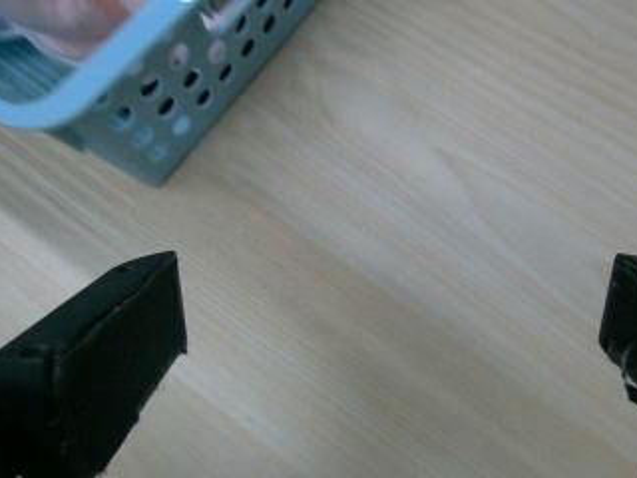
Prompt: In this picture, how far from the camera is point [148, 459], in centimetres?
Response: 18.2 centimetres

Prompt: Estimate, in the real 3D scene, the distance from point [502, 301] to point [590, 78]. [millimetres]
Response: 120 millimetres

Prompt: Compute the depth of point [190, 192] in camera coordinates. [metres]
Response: 0.203 metres

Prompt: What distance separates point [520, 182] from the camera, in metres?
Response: 0.193 metres

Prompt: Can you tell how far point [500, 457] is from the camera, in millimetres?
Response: 170 millimetres

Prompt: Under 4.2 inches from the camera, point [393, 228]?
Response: no

